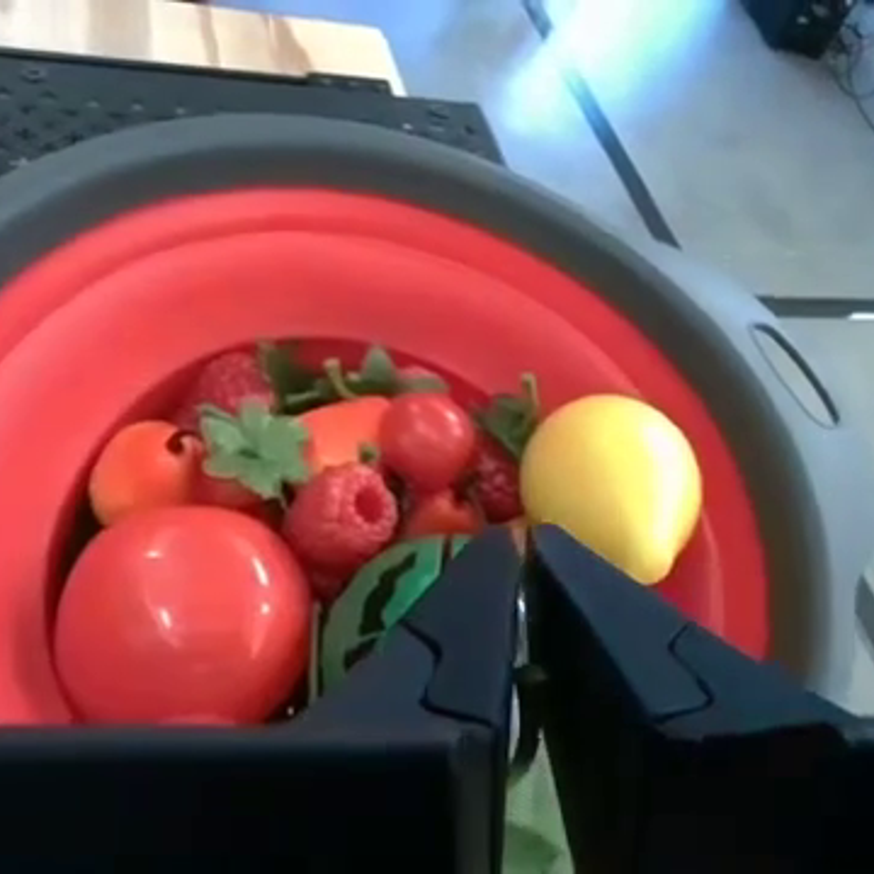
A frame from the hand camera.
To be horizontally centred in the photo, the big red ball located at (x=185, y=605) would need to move right.
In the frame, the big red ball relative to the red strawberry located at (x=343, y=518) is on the left.
